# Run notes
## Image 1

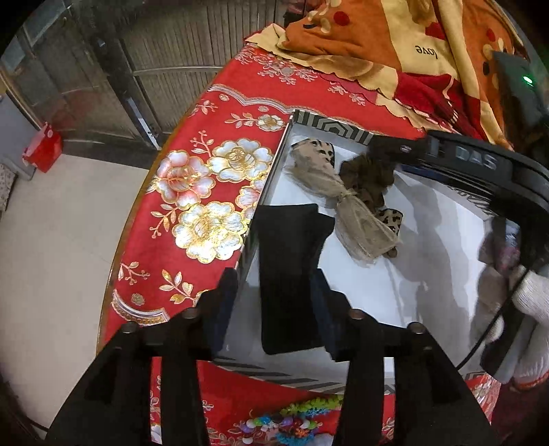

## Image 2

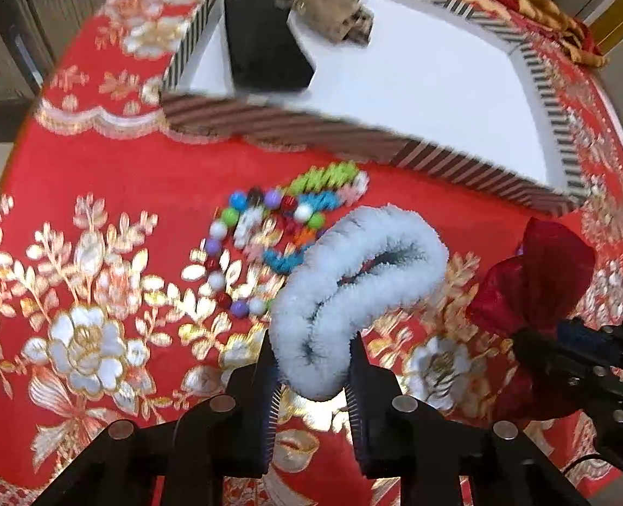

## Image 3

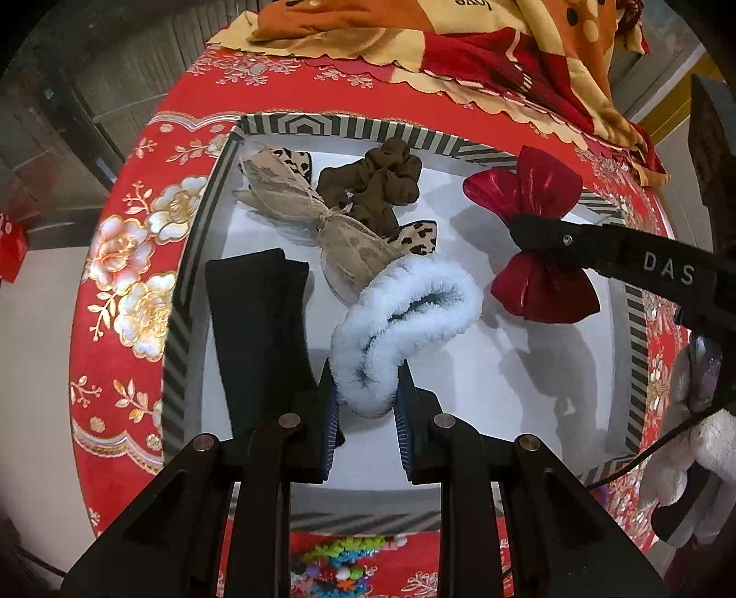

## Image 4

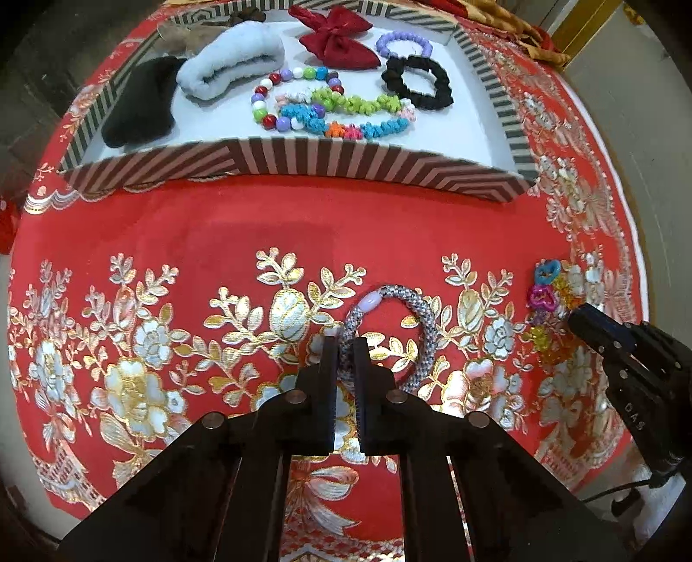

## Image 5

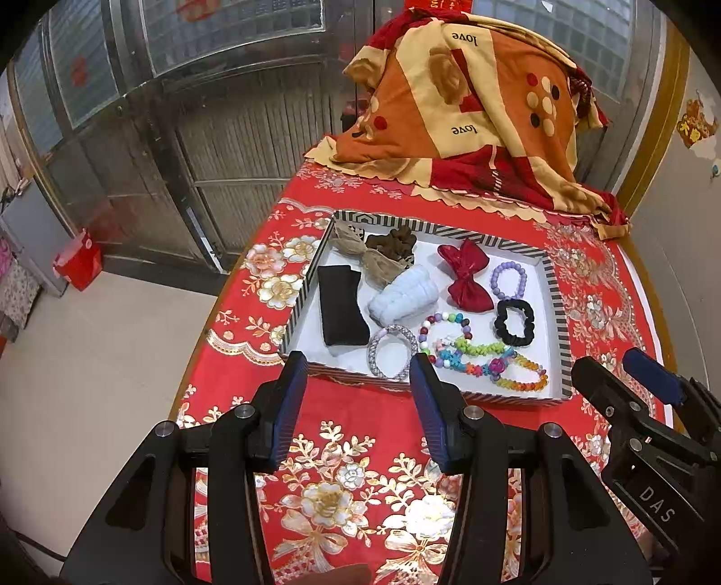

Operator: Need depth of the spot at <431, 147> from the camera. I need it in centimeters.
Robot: 49.8 cm
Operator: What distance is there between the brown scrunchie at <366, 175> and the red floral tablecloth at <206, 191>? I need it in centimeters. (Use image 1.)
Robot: 15.0 cm
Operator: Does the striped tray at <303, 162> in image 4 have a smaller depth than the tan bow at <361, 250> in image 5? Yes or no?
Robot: yes
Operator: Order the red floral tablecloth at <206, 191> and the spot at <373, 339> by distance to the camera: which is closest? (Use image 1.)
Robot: the spot at <373, 339>
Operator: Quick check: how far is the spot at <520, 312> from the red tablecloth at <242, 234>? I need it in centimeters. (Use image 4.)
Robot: 18.1 cm
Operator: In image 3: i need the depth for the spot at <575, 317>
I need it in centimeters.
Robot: 12.2 cm
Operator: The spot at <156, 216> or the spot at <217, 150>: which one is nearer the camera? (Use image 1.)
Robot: the spot at <156, 216>
